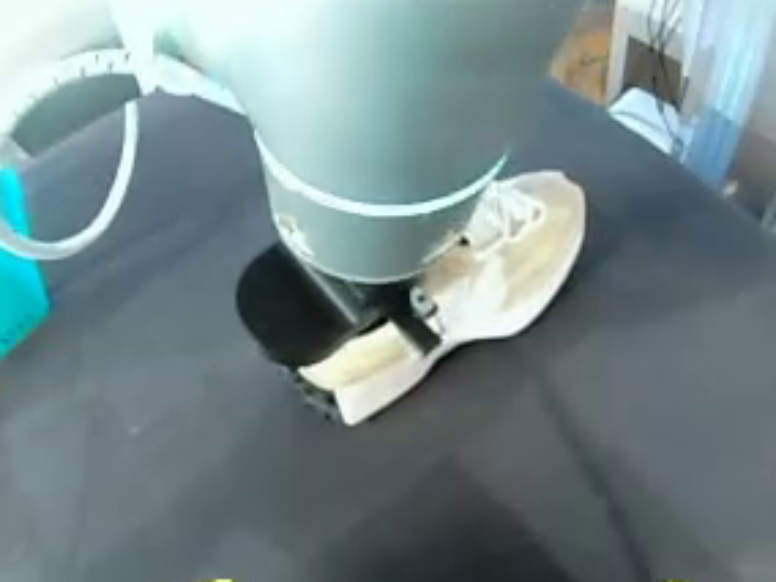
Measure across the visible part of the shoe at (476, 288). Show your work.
Actual span ≈ 27.7 cm
Opposite edges: (342, 419), (579, 188)
Apparent span = √((579 - 342)² + (419 - 188)²) = 331 px
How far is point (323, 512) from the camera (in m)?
0.43
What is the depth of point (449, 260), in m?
0.39
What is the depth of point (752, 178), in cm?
82.6
